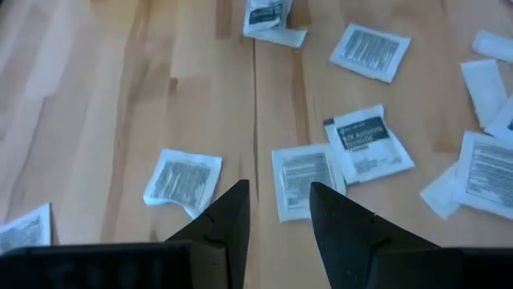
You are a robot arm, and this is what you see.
left or right for the white packet located at <371, 153> Right
How far ahead along the tool axis is the white packet located at <371, 153> from the TCP? 8.5cm
